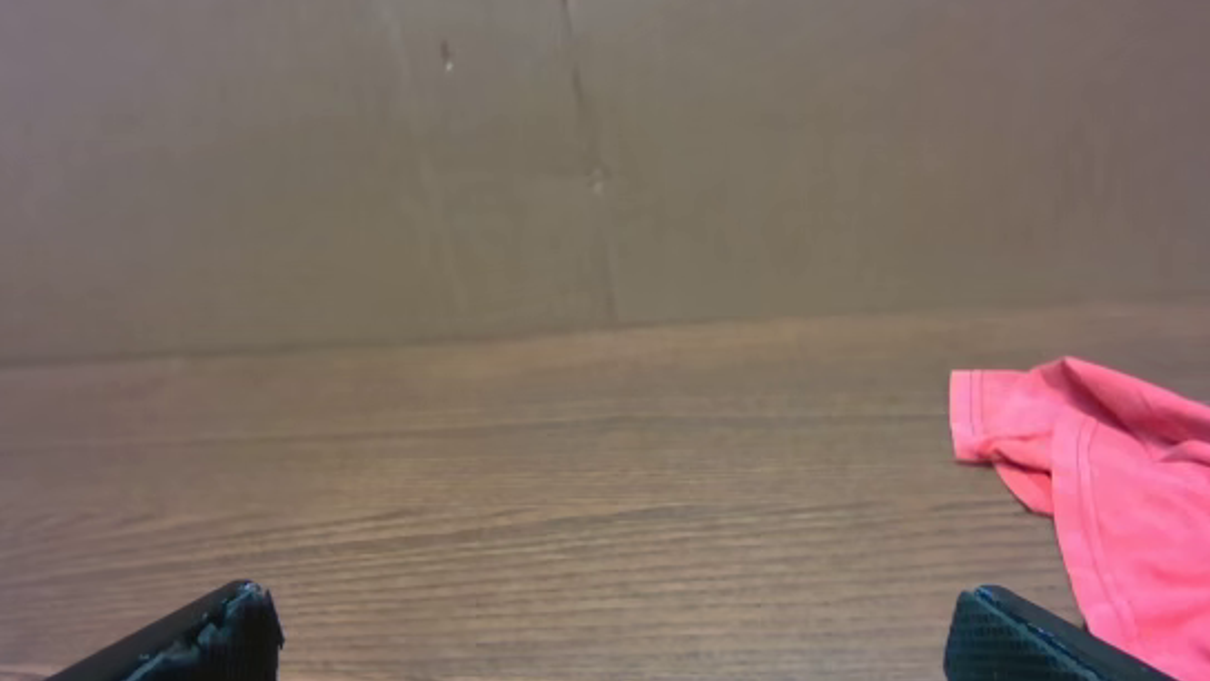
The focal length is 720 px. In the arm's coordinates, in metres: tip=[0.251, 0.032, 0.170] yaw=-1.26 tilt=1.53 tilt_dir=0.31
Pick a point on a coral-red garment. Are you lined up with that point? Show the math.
Coral-red garment: at (1179, 490)
Where the gripper would land if it went straight down: below the picture
Offset right in the picture: about 0.249 m
Offset up in the picture: about 0.206 m
Picture right, in the arm's axes = (cos(yaw), sin(yaw)) = (cos(-1.26), sin(-1.26)) = (0.306, -0.952)
Picture up, in the arm's axes = (-sin(yaw), cos(yaw)) = (0.952, 0.306)
Move = offset right * picture right + offset up * picture up = 0.249 * (0.306, -0.952) + 0.206 * (0.952, 0.306) = (0.272, -0.174) m
Goal = tip + move = (0.251, 0.032) + (0.272, -0.174) = (0.523, -0.142) m
Distance to move = sqrt(0.272^2 + (-0.174)^2) = 0.323 m
Lined up (within 0.02 m)? 0.323 >= 0.02, so no
